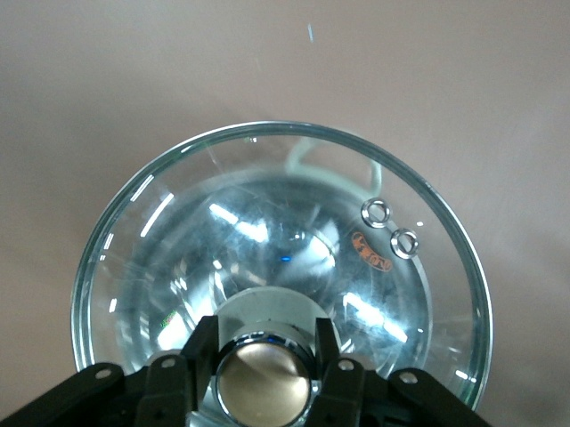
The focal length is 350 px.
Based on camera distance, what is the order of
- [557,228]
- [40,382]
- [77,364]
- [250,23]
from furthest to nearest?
[40,382] > [557,228] > [250,23] > [77,364]

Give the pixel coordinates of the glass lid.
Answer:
(267, 258)

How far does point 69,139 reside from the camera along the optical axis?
365mm

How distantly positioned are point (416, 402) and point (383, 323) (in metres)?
0.14

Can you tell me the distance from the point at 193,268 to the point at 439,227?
0.825ft

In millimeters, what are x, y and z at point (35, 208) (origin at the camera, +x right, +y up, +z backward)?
(-279, 10, -378)

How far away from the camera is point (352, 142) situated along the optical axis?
0.21 m

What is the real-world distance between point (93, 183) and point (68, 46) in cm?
14.0

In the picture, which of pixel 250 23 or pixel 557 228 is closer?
pixel 250 23

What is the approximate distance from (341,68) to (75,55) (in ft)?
0.89

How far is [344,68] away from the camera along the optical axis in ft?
1.15

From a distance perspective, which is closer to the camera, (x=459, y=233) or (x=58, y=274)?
(x=459, y=233)

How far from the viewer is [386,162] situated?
0.22 metres

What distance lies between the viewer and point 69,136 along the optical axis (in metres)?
0.36

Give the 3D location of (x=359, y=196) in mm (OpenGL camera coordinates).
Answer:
(50, 15, -239)

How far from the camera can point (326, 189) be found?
241 mm

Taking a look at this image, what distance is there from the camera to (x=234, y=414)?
0.15 metres

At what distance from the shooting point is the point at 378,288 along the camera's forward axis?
235mm
